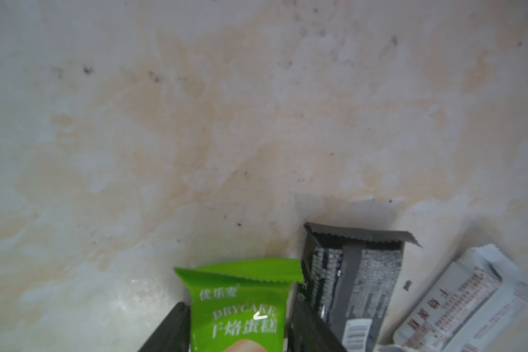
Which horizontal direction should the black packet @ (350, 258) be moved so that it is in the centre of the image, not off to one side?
left
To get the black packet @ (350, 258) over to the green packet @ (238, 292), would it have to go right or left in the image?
left
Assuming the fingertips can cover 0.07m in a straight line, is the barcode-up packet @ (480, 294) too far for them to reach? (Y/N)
Y
